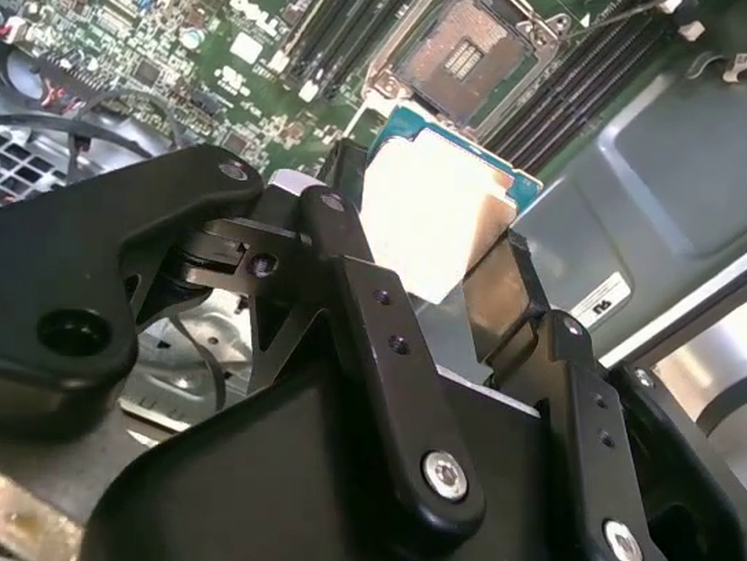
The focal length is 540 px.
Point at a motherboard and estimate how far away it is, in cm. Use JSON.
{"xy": [283, 25], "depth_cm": 28.4}
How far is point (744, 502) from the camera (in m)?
0.089
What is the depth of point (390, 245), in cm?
14.8
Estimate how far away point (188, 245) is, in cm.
9.6
